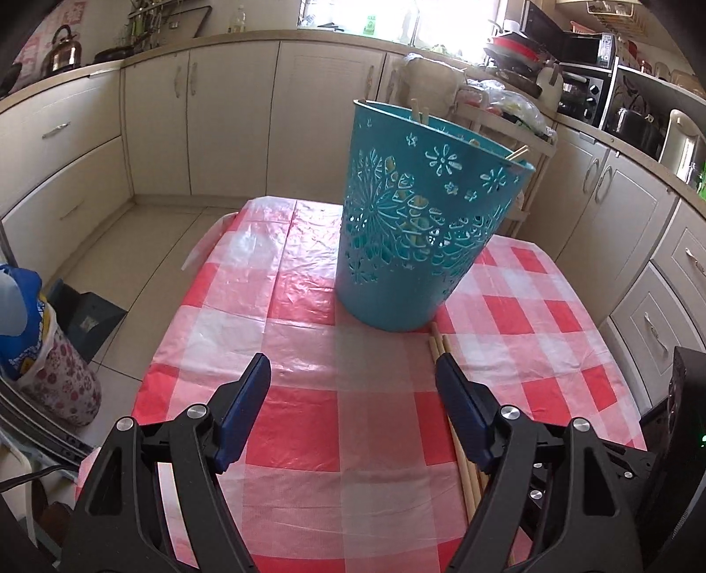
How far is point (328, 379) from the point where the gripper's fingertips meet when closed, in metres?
0.058

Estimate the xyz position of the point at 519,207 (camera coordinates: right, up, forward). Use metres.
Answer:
(0.604, 0.283, 0.812)

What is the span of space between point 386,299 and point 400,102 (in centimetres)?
86.4

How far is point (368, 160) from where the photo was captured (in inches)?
5.70

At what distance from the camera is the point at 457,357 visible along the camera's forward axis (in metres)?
0.212

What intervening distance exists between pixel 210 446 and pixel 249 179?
1.121 metres

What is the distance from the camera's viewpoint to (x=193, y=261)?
36.8 centimetres

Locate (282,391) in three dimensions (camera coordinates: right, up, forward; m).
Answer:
(-0.045, -0.068, 0.165)

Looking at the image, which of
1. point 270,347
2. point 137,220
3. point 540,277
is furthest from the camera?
point 137,220

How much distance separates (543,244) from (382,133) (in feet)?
3.491

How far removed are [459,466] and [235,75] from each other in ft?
3.762

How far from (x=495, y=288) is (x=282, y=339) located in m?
0.246

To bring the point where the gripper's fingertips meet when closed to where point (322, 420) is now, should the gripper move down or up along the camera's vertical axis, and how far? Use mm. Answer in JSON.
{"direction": "down", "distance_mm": 49}

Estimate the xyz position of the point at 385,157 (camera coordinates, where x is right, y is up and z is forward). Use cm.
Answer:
(1.9, 6.9, 13.4)

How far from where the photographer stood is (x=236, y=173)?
97.5 cm

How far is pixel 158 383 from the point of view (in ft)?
0.463

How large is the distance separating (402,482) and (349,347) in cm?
10.7

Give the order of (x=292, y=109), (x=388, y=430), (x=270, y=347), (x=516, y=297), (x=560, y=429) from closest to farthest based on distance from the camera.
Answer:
(x=560, y=429) < (x=388, y=430) < (x=270, y=347) < (x=516, y=297) < (x=292, y=109)

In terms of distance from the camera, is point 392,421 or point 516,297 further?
point 516,297

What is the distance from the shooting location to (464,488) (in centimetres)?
12.9

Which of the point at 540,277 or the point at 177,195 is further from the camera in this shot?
the point at 177,195

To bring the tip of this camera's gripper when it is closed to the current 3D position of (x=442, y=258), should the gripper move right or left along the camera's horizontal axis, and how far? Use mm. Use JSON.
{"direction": "right", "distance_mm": 57}

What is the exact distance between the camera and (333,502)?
117 mm

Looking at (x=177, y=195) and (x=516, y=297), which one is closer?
(x=516, y=297)

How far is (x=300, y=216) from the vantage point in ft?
1.065

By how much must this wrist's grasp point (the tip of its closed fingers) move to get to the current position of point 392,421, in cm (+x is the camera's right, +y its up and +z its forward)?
(2.8, -5.4, 3.3)

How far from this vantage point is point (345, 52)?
2.175ft
